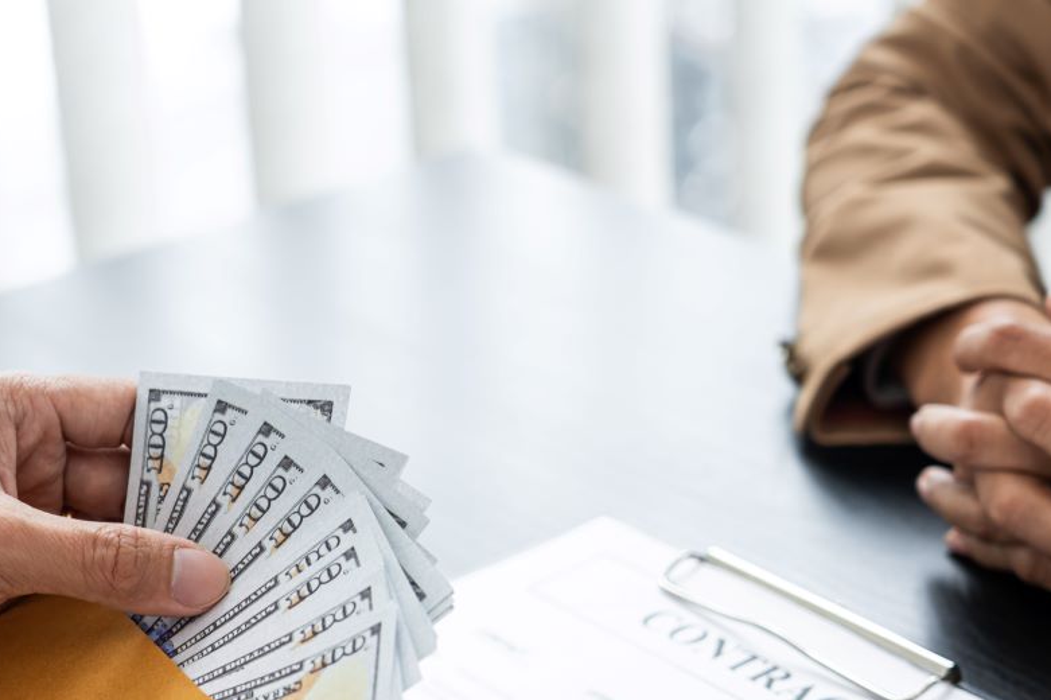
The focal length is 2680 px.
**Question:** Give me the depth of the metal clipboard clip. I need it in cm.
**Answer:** 98.4

